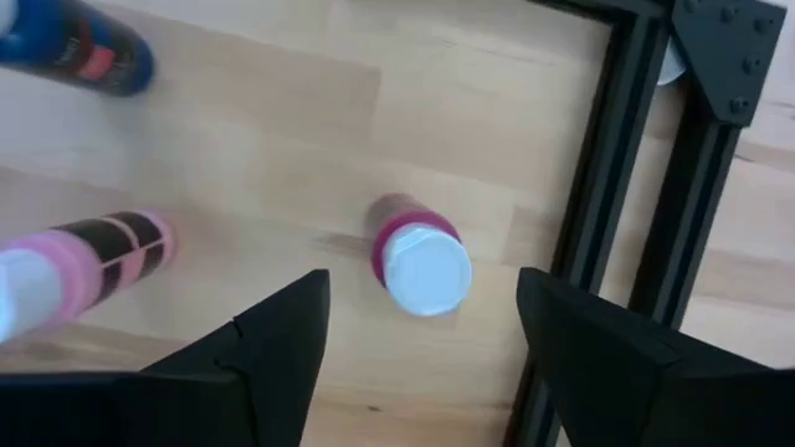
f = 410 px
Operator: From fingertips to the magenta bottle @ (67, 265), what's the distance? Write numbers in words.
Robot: Twelve centimetres
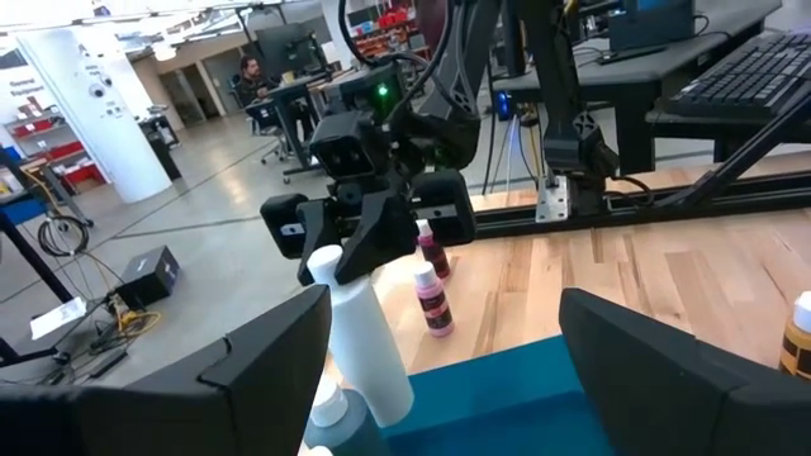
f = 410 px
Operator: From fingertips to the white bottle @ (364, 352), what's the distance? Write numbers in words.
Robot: Twenty-two centimetres
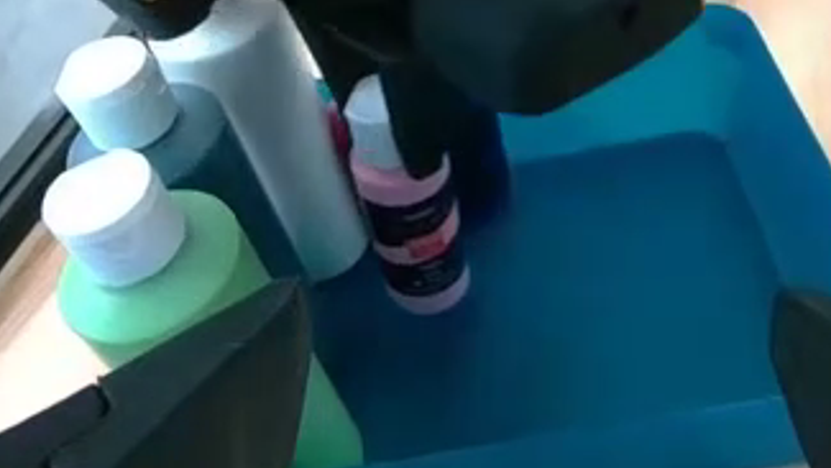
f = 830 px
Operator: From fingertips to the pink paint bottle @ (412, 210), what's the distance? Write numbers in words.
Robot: Eighteen centimetres
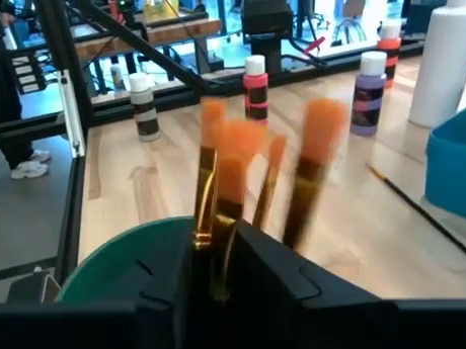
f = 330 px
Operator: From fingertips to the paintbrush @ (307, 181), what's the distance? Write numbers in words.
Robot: Three centimetres
